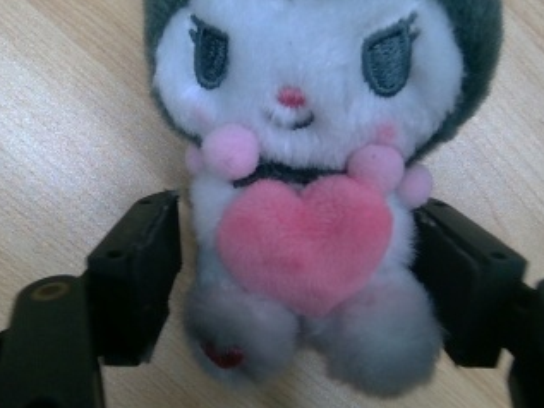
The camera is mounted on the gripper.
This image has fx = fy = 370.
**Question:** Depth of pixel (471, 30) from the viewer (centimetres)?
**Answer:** 6.5

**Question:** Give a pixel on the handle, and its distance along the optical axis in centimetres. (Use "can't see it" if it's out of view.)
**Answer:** can't see it

